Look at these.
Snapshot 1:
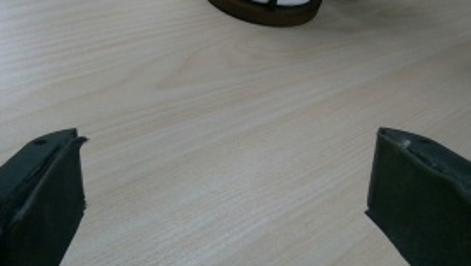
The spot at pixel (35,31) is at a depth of 23.3 cm.
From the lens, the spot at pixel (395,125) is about 25.3 cm away.
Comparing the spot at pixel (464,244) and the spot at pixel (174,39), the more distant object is the spot at pixel (174,39).
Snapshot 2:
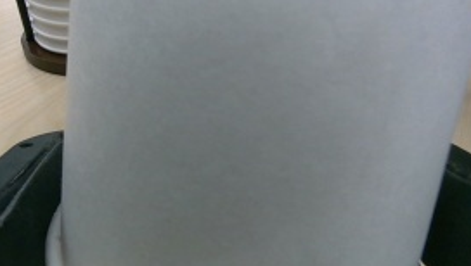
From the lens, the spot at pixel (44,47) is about 28.0 cm away.
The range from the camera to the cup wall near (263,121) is 5.1 cm.
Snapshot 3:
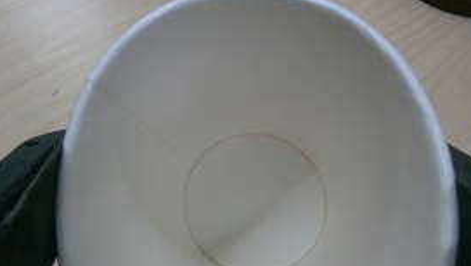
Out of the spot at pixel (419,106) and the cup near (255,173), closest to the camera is the spot at pixel (419,106).
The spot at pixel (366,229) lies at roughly 9.2 cm from the camera.
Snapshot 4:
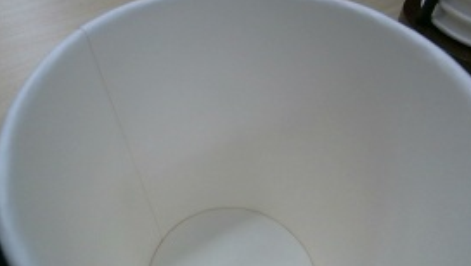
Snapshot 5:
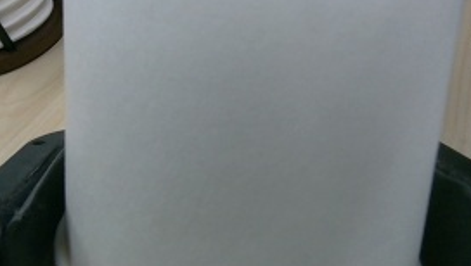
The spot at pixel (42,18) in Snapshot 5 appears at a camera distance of 25.3 cm.
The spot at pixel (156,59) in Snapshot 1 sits 24.3 cm from the camera.
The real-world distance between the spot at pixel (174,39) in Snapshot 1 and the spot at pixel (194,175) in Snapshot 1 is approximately 11.9 cm.
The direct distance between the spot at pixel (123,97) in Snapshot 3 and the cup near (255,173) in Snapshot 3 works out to 5.2 cm.
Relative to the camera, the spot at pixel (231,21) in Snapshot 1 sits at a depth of 29.7 cm.
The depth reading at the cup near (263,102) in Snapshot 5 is 5.3 cm.
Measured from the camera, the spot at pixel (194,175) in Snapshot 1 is 18.6 cm away.
